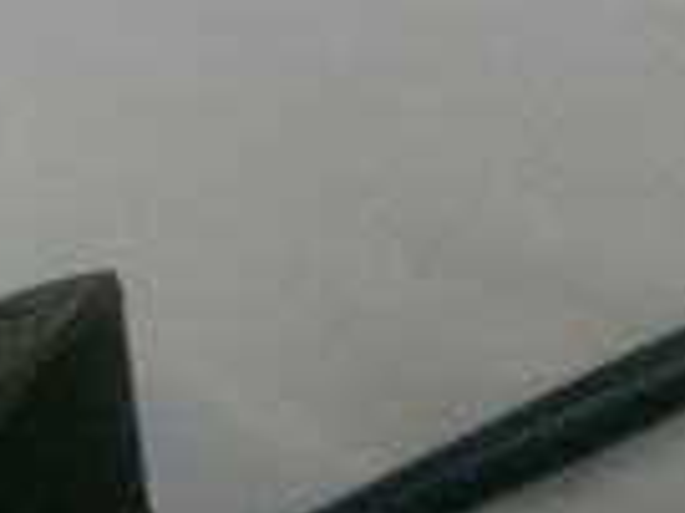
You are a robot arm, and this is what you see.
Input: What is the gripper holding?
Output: Nothing that can be seen
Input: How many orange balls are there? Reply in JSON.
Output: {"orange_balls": 0}
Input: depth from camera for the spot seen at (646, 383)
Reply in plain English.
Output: The distance from the camera to the spot seen at (646, 383) is 111 millimetres.
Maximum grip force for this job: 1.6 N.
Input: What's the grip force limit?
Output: 1.6 N
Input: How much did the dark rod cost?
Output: The photo can't show what the dark rod cost.
